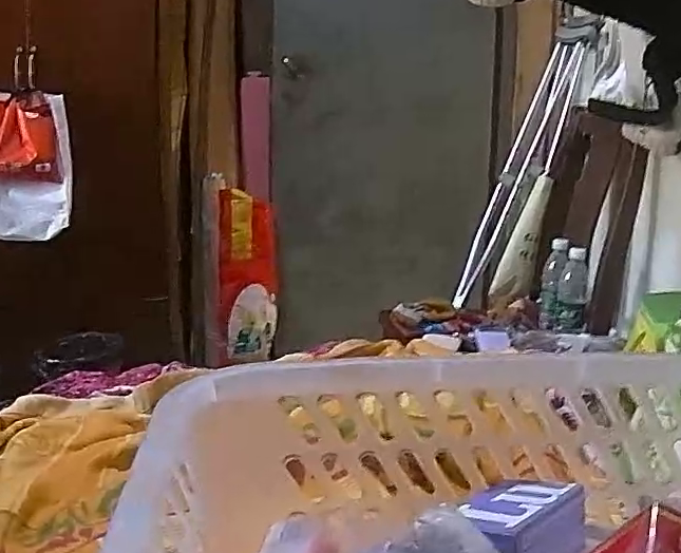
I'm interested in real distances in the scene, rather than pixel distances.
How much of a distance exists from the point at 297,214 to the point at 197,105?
0.51 m

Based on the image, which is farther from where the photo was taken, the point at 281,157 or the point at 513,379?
the point at 281,157

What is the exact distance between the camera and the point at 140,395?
1.22m

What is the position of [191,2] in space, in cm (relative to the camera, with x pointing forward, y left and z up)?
(246.6, 49.5, 91.3)

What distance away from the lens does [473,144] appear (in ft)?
8.85

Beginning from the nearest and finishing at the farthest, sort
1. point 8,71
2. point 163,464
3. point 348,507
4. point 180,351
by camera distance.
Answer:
point 163,464
point 348,507
point 8,71
point 180,351

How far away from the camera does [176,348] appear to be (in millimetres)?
2460

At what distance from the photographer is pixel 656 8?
3.819 feet

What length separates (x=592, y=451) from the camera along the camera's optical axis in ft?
1.13

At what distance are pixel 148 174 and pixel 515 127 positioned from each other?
120.6cm

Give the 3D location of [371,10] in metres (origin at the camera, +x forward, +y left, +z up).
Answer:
(2.556, -0.085, 0.903)

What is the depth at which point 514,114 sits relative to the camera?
8.594 ft

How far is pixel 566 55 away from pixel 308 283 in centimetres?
126.8

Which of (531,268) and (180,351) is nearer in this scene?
(531,268)

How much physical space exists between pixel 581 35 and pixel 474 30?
932 millimetres

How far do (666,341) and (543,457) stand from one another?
0.54m

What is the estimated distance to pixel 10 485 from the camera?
0.99m

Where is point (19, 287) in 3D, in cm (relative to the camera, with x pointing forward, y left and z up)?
(231.9, 99.6, 0.0)

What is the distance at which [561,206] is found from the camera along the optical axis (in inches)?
70.18

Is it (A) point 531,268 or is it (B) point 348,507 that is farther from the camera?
(A) point 531,268

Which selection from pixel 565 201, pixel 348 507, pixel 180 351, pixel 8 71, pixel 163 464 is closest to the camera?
pixel 163 464

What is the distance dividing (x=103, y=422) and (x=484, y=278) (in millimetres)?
1069

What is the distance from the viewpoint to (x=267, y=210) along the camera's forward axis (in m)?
2.58
